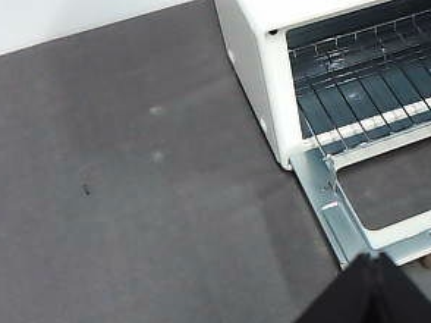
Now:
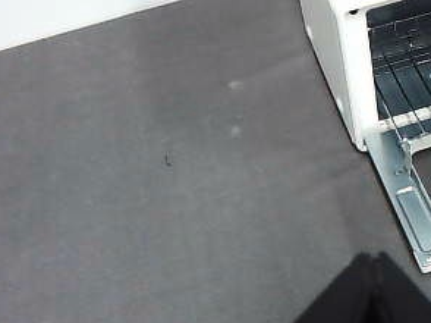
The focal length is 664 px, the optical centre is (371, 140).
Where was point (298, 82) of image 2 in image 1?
[221, 106]
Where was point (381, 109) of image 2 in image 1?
[305, 128]
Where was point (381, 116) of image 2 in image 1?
[305, 135]
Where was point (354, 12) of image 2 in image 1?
[273, 32]
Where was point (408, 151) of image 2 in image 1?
[332, 168]
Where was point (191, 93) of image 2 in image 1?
[110, 120]
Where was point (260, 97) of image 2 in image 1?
[182, 122]
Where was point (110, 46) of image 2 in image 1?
[23, 75]
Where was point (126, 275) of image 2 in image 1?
[46, 307]
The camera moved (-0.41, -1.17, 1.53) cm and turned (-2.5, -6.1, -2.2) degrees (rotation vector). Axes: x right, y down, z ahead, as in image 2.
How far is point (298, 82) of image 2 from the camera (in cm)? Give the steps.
In image 1: (221, 106)
Lens distortion: small
Corrected for the turn = (221, 106) rotated by (2.5, 6.1, 2.2) degrees = (295, 73)
Disparity in y = 73 − 82 = -9 px, too small to triangulate
Estimated depth ≈ 75.7 cm
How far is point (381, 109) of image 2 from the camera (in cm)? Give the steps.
In image 1: (305, 128)
Lens distortion: small
Corrected for the turn = (305, 128) rotated by (2.5, 6.1, 2.2) degrees = (377, 98)
Disparity in y = 98 − 109 = -11 px
Pixels from centre = 98 − 140 = -42 px
Depth = (focal length × move down − pixels from centre × move ahead) ÷ disparity = (664 × (-1.17) − (-42) × 1.53) ÷ (-11) = (-776.88 − (-64.26)) ÷ (-11) = -712.62 ÷ (-11) = 64.8 cm
